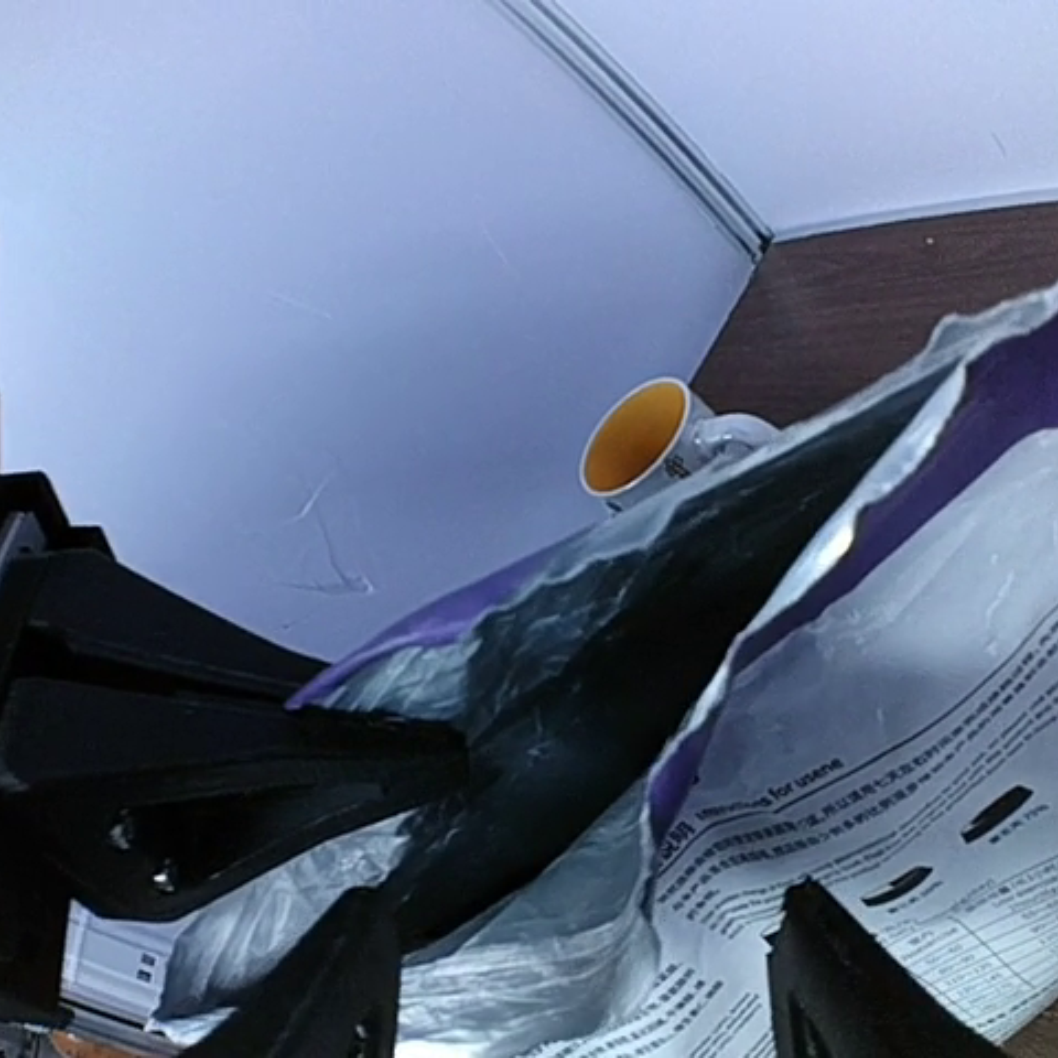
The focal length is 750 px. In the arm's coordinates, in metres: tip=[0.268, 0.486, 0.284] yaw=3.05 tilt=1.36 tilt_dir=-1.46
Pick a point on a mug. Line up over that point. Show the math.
Mug: at (644, 419)
Spot straight below the gripper: (1040, 1015)
Gap right in the image ≈ -0.077 m
Gap up in the image ≈ 0.368 m
Image right, in the arm's axes = (cos(yaw), sin(yaw)) = (cos(3.05), sin(3.05)) = (-0.996, 0.091)
Image up, in the arm's axes = (-sin(yaw), cos(yaw)) = (-0.091, -0.996)
Move = gap right × image right + gap up × image up = -0.077 × (-0.996, 0.091) + 0.368 × (-0.091, -0.996) = (0.043, -0.374) m
Target = tip + move = (0.268, 0.486) + (0.043, -0.374) = (0.311, 0.112) m
Length of the move = √(0.043² + (-0.374)²) = 0.376 m
Lined up before the move (within 0.02 m)? 0.376 ≥ 0.02, so no
